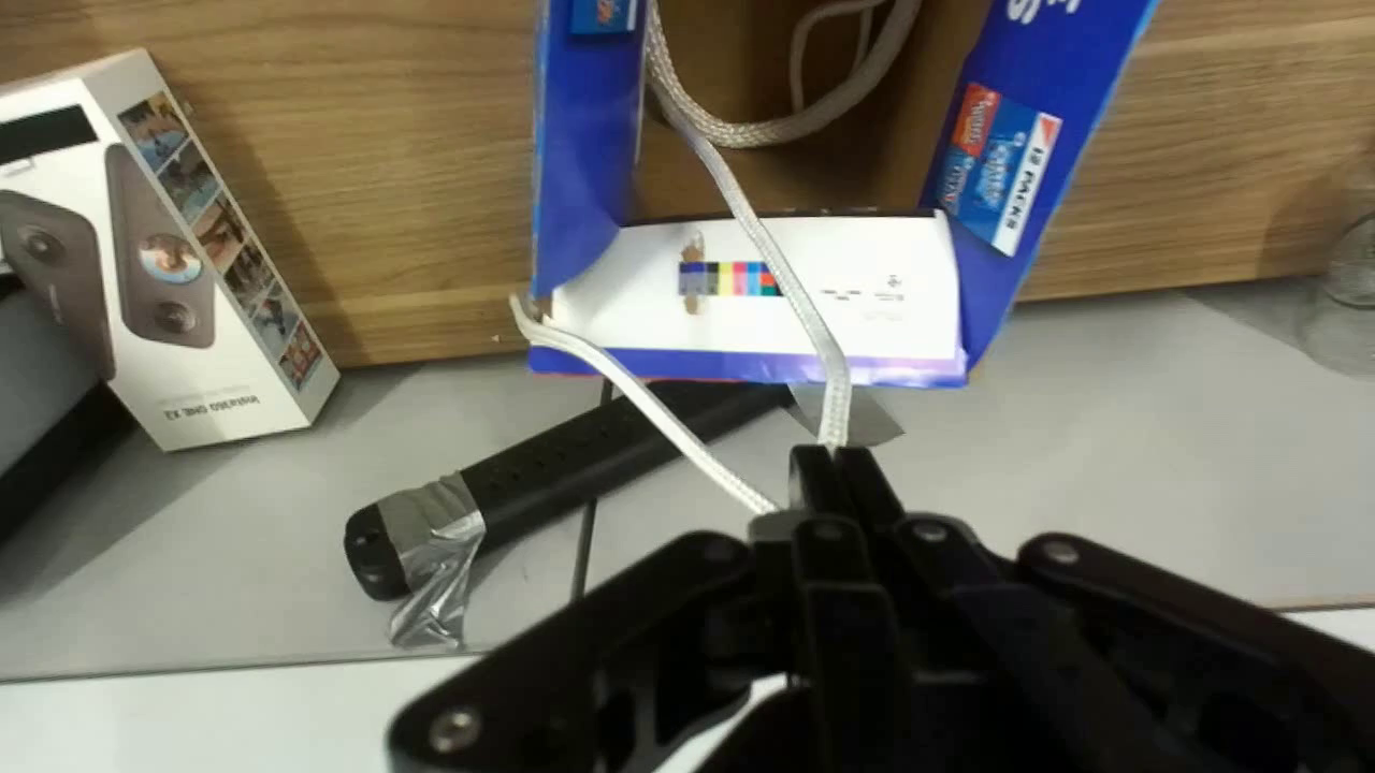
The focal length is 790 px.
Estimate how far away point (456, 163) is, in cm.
47.2
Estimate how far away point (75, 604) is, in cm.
44.5
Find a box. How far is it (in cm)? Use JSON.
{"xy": [135, 250], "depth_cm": 44.3}
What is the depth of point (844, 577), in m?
0.113
